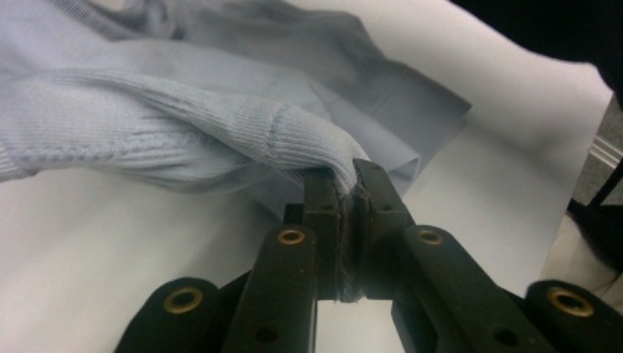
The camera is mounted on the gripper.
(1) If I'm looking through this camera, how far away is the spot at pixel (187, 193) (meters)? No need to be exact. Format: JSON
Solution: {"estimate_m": 0.21}
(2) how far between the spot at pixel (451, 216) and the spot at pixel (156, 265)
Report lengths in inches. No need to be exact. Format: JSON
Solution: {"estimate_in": 8}
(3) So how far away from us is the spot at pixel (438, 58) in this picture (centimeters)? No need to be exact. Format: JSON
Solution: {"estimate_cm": 30}
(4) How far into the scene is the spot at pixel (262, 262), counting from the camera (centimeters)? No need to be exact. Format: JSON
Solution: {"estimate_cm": 7}
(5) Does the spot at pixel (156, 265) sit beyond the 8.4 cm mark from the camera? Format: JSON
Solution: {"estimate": true}
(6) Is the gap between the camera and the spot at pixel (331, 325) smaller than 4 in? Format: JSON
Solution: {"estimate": false}
